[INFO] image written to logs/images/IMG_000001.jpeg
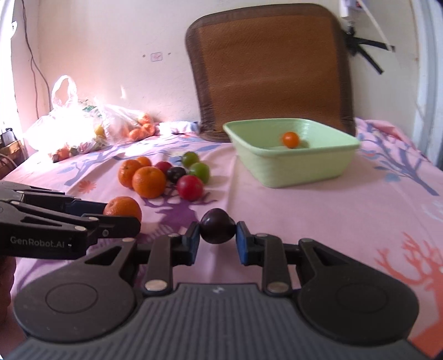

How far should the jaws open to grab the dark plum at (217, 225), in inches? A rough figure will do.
1

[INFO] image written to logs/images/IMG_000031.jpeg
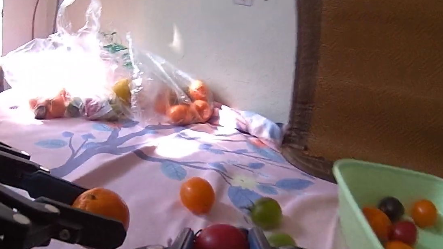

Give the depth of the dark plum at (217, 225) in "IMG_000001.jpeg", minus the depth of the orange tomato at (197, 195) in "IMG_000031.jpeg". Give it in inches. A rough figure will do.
-5

